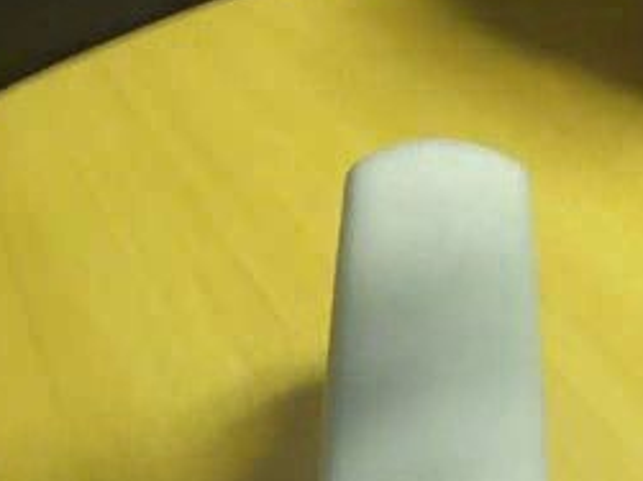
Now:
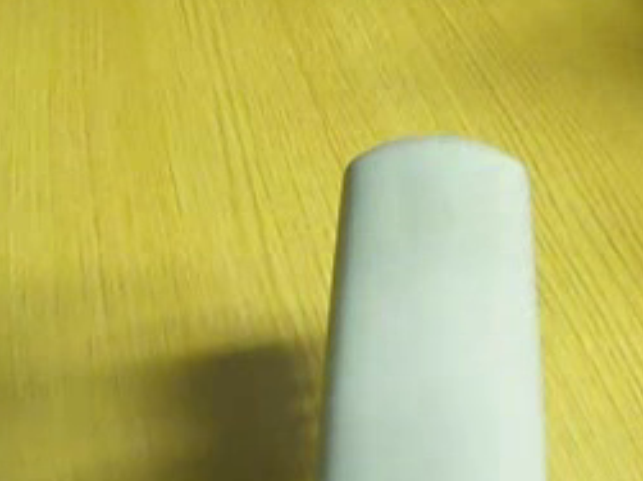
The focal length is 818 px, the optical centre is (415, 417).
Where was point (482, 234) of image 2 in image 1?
moved
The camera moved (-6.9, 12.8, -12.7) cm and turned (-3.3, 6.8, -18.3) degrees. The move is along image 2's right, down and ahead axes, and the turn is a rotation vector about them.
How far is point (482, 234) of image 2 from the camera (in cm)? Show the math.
Match in image 1: it moved, so can't triangulate
Depth by eye ≈ 13.6 cm
